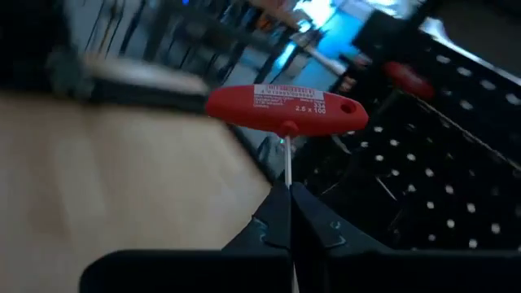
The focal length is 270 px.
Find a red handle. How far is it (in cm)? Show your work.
Pixel: (288, 110)
Edges: (206, 107), (366, 114)
Span in the image = √((366 − 206)² + (114 − 107)²) = 160 px
Real span ≈ 7.5 cm
Distance from the camera = focal length × real span / span in the image = 270 × 7.5 / 160 = 12.7 cm
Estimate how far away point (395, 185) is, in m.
0.394
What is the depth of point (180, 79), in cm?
68.8
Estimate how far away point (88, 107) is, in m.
0.434
